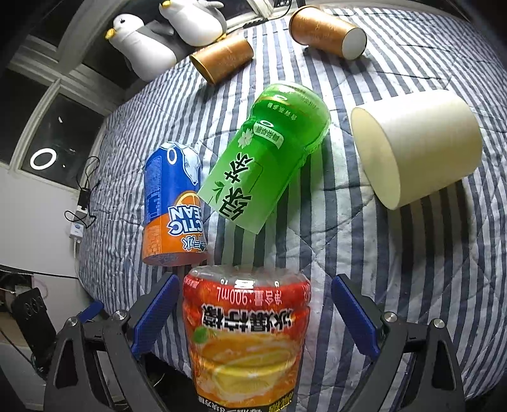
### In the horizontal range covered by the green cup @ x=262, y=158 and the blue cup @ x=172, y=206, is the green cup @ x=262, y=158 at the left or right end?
Right.

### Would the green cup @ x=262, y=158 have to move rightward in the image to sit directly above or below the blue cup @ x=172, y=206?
No.

